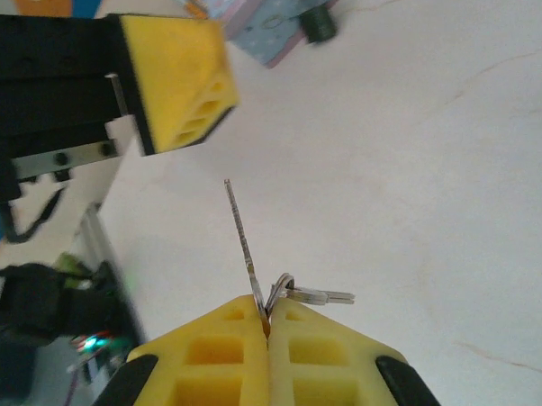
Prompt: how far sideways is the small dark padlock located at (318, 23) from the tool tip
Response: right: 0.048 meters

Prompt: Gripper-frame vertical error to the small dark padlock located at (318, 23)?
Response: up: 0.065 meters

Prompt: How much more forward travel do the fingers need to be level with the small dark padlock located at (318, 23)?
Response: ~0.292 meters

